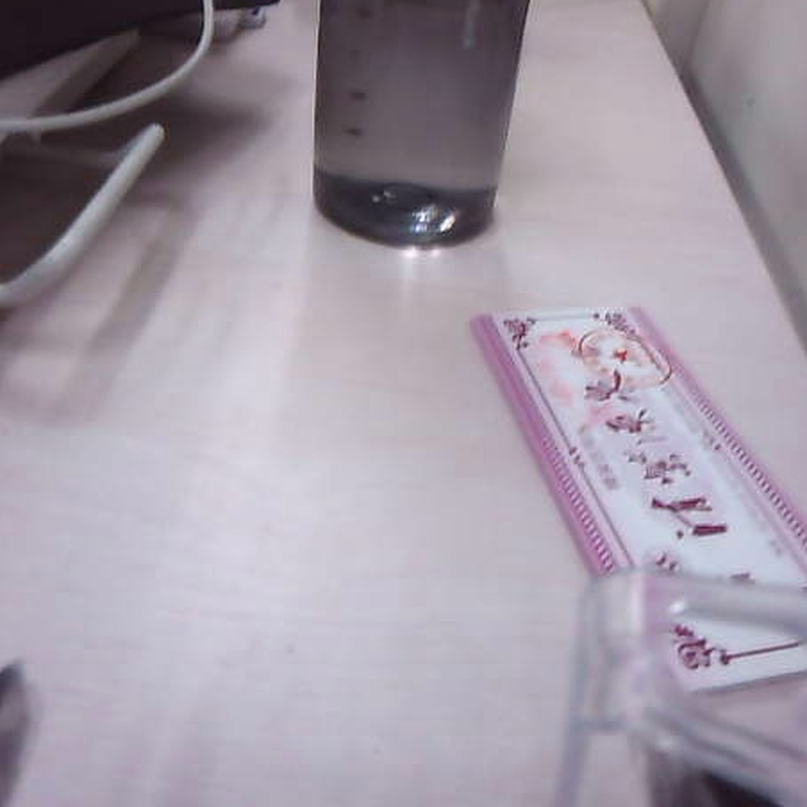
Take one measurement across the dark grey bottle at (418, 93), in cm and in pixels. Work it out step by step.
Actual size: about 6.8 cm
Edge pixels: (316, 87), (511, 100)
Size in the image = sqrt((511 - 316)^2 + (100 - 87)^2) = 195 px
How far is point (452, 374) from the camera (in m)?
0.242
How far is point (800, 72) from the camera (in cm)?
37.8
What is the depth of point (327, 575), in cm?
18.2
